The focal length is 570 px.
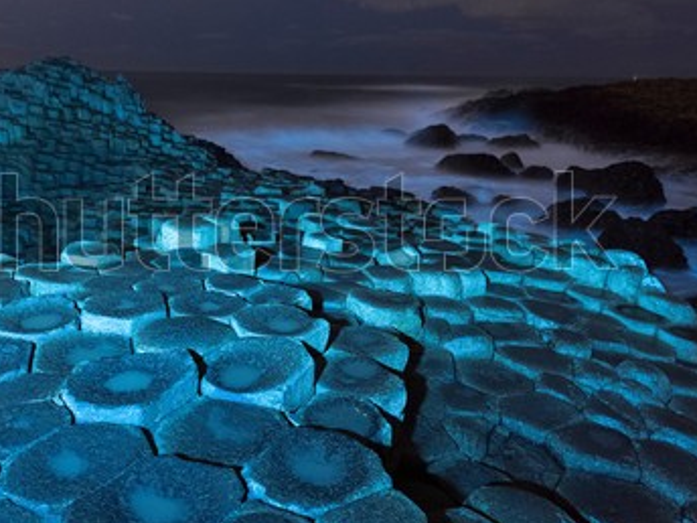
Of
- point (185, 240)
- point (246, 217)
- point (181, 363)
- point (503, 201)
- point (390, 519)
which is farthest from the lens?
point (503, 201)

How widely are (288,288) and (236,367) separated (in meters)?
1.13

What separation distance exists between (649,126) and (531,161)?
14.3 ft

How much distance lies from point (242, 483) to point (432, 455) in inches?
48.0

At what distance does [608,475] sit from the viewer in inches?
119

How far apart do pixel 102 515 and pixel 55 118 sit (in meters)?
9.60

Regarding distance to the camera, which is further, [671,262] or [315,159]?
[315,159]

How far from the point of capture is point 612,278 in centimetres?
526

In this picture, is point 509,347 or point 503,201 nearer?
point 509,347

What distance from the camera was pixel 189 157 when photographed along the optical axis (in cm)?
1027

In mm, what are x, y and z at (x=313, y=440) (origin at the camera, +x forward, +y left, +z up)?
(2248, 149, -694)

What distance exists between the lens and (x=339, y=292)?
404cm

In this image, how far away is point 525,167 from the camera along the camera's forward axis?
15690 mm

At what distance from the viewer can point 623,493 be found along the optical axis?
2.92 meters

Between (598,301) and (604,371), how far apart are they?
48.8 inches

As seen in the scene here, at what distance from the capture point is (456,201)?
13.0m

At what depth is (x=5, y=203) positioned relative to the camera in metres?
8.46

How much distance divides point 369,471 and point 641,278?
159 inches

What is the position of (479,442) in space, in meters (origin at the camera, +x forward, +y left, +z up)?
(3.05, -0.64, -0.92)

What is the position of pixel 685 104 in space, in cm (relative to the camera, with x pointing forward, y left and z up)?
(2132, -1147, 547)

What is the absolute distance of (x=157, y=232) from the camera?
599 centimetres

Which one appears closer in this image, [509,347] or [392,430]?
[392,430]

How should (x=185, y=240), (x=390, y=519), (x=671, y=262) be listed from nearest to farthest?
(x=390, y=519), (x=185, y=240), (x=671, y=262)
